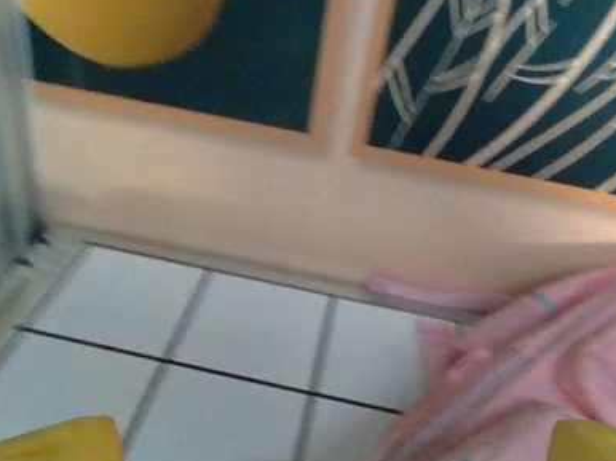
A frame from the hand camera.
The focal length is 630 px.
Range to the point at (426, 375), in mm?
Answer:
439 mm.
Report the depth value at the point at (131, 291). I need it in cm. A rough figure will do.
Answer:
47 cm.
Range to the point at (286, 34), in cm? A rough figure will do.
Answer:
43 cm.
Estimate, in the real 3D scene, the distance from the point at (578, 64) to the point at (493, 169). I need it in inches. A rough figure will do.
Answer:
4 in.
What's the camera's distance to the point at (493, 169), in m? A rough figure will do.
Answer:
0.45 m.
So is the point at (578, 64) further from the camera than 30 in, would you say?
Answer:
No.
